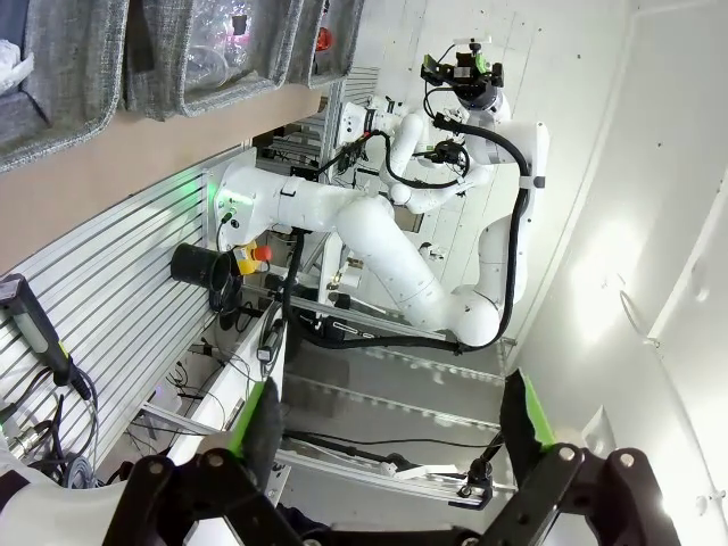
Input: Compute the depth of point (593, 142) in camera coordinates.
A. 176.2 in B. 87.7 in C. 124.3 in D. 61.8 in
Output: C
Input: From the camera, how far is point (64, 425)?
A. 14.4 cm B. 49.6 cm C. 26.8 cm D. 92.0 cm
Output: B
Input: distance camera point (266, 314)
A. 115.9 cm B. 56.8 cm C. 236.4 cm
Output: A
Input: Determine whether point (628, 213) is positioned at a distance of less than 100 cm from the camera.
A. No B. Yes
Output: A
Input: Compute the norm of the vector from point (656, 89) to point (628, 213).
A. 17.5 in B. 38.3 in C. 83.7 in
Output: B
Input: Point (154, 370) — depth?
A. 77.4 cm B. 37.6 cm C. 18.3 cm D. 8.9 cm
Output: A
